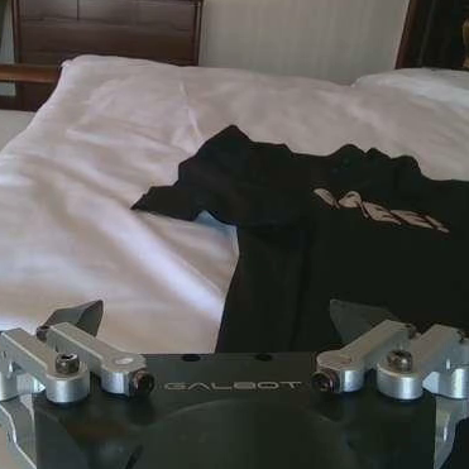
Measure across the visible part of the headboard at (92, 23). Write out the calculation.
Physical span: about 111.3 cm
Opposite edges: (14, 23), (200, 23)
Span in pixels = 200 - 14 = 186 px
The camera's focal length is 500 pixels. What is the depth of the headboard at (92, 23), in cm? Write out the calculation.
Depth = focal length * physical span / span in pixels = 500 * 111.3 / 186 = 299.2 cm
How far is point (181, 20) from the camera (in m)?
3.04
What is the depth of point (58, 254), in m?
0.43
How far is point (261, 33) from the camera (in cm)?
356.6
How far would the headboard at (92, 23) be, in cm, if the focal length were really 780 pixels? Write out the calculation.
Depth = focal length * physical span / span in pixels = 780 * 111.3 / 186 = 466.7 cm
